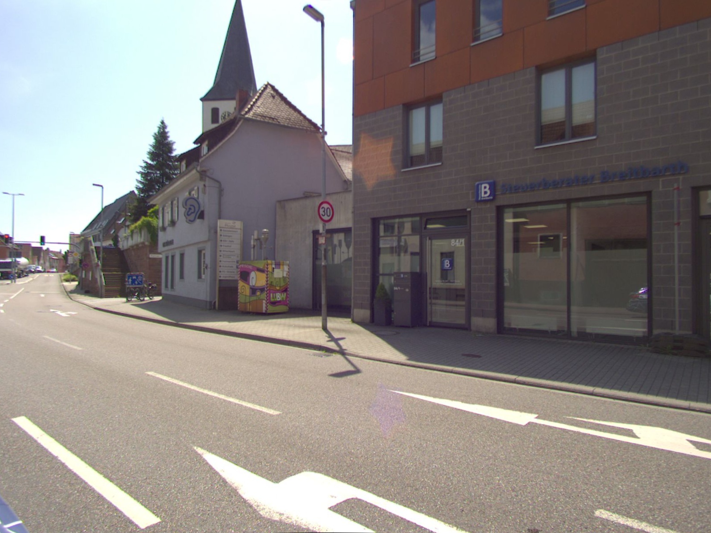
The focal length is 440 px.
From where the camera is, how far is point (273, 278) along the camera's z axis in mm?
15537

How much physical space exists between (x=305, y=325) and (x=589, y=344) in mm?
6760

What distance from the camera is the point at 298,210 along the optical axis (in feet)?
59.2

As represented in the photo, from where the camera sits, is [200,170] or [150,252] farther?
[150,252]

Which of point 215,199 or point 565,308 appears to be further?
point 215,199

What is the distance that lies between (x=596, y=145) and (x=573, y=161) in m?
0.48

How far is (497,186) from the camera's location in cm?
1063

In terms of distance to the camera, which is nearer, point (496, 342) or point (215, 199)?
point (496, 342)

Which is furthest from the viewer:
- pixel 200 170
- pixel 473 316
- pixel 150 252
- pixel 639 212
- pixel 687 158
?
pixel 150 252

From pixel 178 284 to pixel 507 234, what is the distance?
16740mm

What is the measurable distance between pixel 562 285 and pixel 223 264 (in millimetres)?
12157

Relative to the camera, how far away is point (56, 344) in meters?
8.95

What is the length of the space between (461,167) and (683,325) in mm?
5519

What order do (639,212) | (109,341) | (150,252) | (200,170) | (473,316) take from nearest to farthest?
(109,341) < (473,316) < (639,212) < (200,170) < (150,252)

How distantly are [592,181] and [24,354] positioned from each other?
37.6 feet

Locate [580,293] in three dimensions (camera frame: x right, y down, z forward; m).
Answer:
(4.80, 0.56, 9.82)

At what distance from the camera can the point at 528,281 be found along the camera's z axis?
34.2 feet

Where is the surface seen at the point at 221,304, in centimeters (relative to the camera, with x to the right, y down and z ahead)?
(-530, 144, 1714)

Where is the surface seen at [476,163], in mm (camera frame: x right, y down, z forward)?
(2907, -2433, 10964)

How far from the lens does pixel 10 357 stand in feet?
24.0

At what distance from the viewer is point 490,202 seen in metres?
10.8

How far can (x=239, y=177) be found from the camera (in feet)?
59.6

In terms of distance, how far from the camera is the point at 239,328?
38.6 ft
